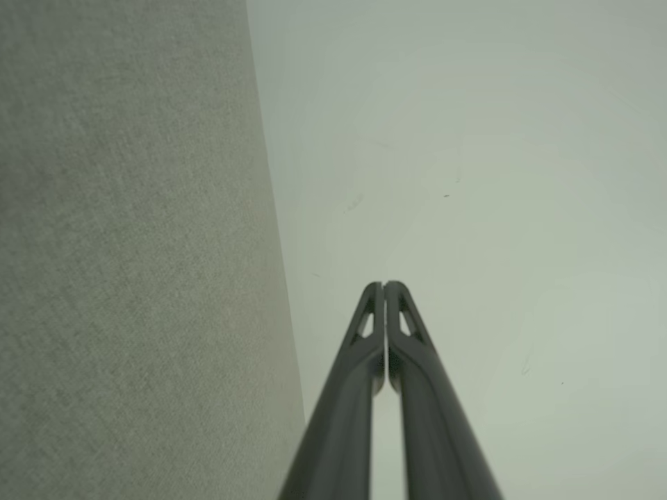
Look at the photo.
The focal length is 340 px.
Comparing how far the surface at (x=155, y=398) and the surface at (x=201, y=220) are from the camera, the farther is the surface at (x=201, y=220).
The distance separating the surface at (x=85, y=451) and the surface at (x=151, y=187) is roughly 11.7 centimetres.
The camera depth at the surface at (x=85, y=451) is 14.7 centimetres.
By my estimate, the surface at (x=151, y=187) is 17.5 centimetres from the camera.
Taking the surface at (x=178, y=329) as the reference, the surface at (x=571, y=217) is farther away by 27.5 centimetres.
